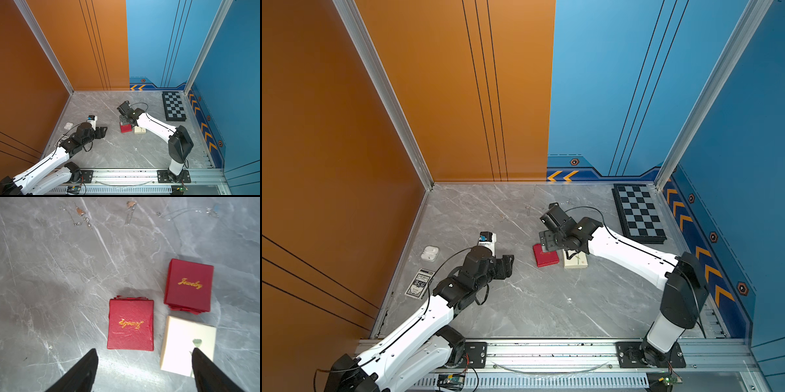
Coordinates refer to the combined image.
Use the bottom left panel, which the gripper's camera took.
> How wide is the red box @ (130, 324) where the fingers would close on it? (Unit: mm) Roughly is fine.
81
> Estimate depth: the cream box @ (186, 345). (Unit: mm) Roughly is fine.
196
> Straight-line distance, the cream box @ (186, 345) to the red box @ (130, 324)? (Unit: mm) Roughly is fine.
105
